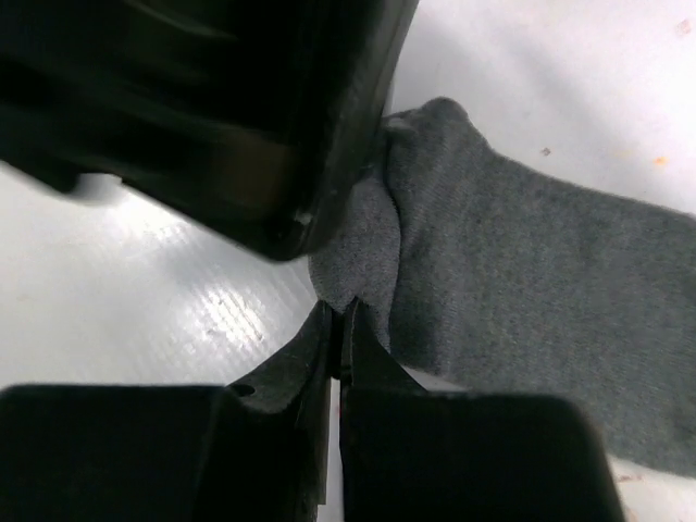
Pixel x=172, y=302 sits 6.4 in from the camera.
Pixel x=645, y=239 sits 6.1 in from the camera.
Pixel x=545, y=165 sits 6.5 in from the camera.
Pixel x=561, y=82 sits 6.6 in from the camera.
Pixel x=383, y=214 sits 5.9 in from the camera.
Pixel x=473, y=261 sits 6.2 in from the camera.
